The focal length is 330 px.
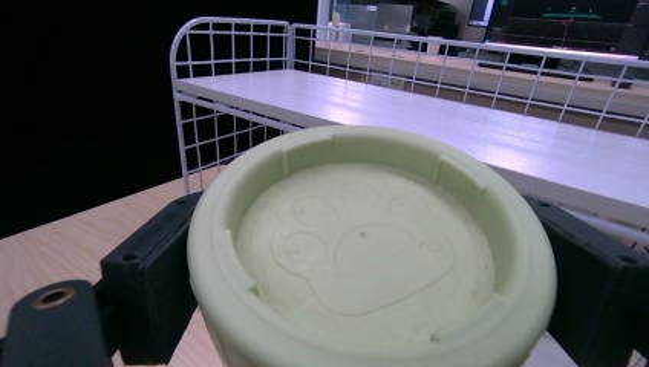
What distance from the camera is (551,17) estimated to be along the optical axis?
142.8 cm

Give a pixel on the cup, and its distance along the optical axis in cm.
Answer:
(371, 253), 7.6 cm

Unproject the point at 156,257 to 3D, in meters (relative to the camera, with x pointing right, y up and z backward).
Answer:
(-0.031, -0.014, -0.061)

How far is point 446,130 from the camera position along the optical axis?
0.213m

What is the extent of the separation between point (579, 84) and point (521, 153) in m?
1.357

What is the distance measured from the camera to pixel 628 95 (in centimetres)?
109.6

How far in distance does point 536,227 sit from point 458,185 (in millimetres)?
21

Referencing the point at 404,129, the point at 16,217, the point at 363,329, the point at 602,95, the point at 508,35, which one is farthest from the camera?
the point at 508,35

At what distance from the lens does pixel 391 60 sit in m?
1.483

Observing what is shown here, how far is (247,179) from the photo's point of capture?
0.082 meters

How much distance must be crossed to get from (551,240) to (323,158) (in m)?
0.059

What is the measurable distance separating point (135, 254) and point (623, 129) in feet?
4.976

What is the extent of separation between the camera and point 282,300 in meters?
0.068

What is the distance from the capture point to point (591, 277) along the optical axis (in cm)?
6.4

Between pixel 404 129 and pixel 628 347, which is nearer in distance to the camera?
pixel 628 347

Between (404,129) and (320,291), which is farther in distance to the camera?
(404,129)

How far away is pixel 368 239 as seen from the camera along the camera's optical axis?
7.9 cm

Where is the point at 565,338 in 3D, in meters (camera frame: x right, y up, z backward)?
(0.051, -0.033, -0.070)
